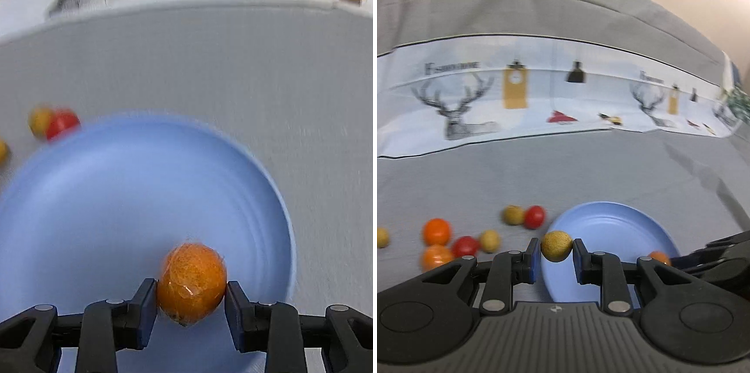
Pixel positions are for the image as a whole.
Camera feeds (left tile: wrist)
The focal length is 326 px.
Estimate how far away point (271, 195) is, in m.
0.200
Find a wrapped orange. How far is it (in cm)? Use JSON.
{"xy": [191, 284], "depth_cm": 12.9}
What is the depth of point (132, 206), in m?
0.224
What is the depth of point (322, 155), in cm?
23.5
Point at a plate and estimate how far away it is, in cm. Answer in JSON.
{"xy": [108, 199], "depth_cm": 22.7}
